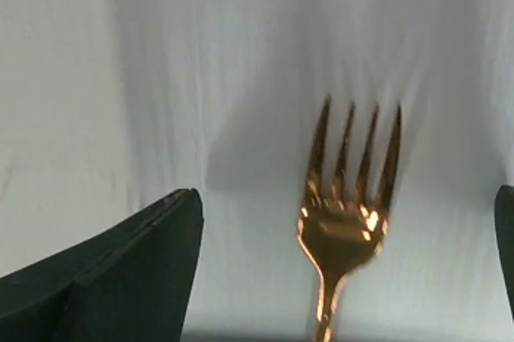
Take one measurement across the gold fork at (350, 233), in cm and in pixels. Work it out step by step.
Physical span: about 2.3 cm
Edge pixels: (299, 225), (383, 239)
Span in the image = sqrt((383 - 299)^2 + (239 - 225)^2) = 85 px
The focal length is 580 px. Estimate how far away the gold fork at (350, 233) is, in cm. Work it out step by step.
Distance = focal length * physical span / span in the image = 580 * 2.3 / 85 = 15.7 cm
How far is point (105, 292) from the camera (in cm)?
9.3
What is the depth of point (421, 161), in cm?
14.9
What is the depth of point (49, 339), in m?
0.076
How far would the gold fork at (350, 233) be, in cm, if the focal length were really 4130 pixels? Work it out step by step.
Distance = focal length * physical span / span in the image = 4130 * 2.3 / 85 = 111.8 cm
